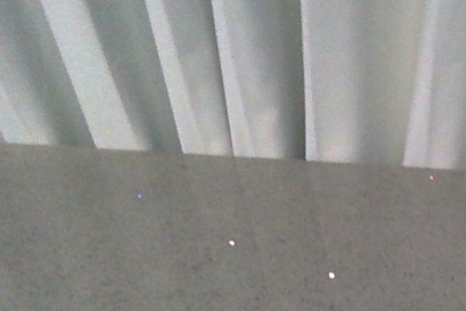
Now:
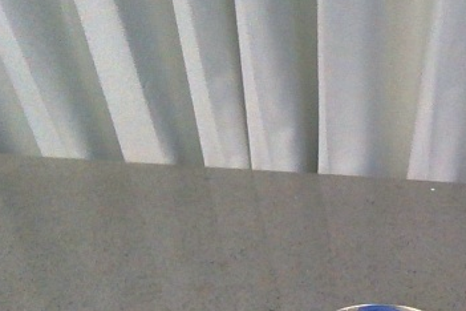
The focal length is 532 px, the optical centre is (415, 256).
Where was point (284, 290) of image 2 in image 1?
[264, 298]
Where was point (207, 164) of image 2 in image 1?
[184, 149]
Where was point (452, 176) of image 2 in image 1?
[452, 159]
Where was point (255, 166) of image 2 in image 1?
[237, 152]
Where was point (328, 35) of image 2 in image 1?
[313, 6]
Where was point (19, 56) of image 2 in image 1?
out of view
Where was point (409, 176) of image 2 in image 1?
[405, 161]
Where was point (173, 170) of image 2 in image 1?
[146, 158]
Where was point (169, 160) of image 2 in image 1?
[143, 145]
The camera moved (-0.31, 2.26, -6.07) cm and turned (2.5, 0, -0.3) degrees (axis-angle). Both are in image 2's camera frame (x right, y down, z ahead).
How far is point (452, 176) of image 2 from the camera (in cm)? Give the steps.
In image 1: (452, 159)
Lens distortion: small
With the camera's turn undone = (452, 159) rotated by (-2.5, 0, 0.3) degrees = (452, 183)
Disparity in y = 183 - 176 = 7 px, too small to triangulate
Estimated depth ~ 75.1 cm
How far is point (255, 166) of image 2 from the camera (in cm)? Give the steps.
In image 1: (237, 152)
Lens distortion: small
With the camera's turn undone = (237, 152) rotated by (-2.5, 0, 0.3) degrees = (239, 175)
Disparity in x = 239 - 255 = -16 px
Pixels from centre = 239 - 415 = -176 px
Depth = (focal length * move right - pixels from centre * move ahead) / disparity = (532 * (-0.31) - (-176) * (-6.07)) / (-16) = (-164.92 - 1068.32) / (-16) = -1233.24 / (-16) = 77.1 cm
